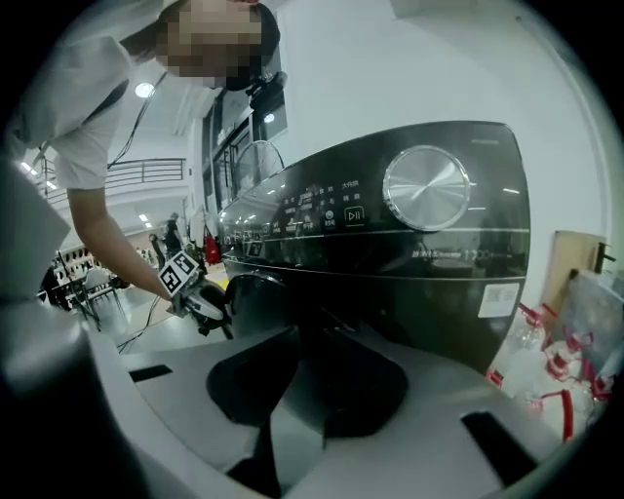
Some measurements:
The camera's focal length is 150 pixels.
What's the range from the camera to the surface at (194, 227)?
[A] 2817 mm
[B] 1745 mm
A
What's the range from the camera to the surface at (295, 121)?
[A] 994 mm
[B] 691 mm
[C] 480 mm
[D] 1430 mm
A
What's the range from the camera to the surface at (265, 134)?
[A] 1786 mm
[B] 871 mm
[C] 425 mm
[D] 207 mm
A
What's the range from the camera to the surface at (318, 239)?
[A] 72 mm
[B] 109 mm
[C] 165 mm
C
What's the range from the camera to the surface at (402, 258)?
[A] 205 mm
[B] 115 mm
B
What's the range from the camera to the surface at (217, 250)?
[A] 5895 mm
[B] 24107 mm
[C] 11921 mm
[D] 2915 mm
D
